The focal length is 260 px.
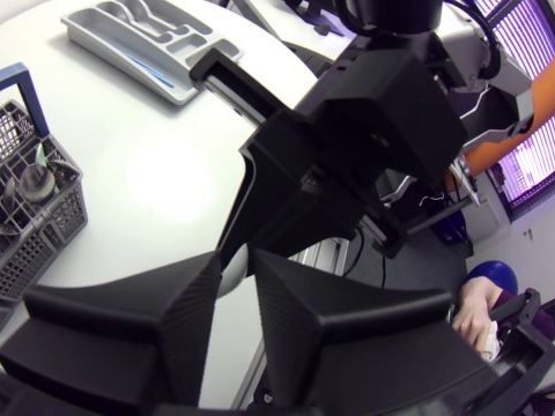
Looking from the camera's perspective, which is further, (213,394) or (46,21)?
(46,21)

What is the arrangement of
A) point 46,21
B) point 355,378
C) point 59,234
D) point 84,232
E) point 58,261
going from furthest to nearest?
point 46,21 → point 84,232 → point 58,261 → point 59,234 → point 355,378

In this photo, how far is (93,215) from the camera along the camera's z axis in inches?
10.91

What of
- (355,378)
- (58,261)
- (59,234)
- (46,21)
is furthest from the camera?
(46,21)

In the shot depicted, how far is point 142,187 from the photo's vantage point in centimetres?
33.1

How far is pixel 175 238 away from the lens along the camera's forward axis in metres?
0.331

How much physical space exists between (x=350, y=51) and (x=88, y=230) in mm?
335

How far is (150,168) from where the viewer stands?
0.349 metres

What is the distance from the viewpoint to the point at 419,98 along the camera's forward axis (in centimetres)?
7.1

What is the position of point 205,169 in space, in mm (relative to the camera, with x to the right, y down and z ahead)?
(-114, -61, 401)

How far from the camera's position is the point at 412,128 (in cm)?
7.4

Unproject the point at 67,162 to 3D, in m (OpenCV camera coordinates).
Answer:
(-0.188, -0.039, 0.178)

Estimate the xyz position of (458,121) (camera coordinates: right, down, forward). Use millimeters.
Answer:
(67, -29, 75)

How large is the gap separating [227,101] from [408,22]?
0.341ft

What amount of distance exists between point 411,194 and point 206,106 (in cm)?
149.1

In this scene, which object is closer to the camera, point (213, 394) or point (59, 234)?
point (59, 234)

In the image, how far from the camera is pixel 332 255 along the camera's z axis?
42.0 cm

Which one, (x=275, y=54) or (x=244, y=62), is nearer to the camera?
(x=244, y=62)

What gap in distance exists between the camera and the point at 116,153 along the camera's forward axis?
0.326 metres

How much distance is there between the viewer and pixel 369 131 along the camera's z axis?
97 millimetres

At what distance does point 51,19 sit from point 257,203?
720 mm

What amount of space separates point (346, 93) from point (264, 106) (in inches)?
1.92

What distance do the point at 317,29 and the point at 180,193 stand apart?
1125mm
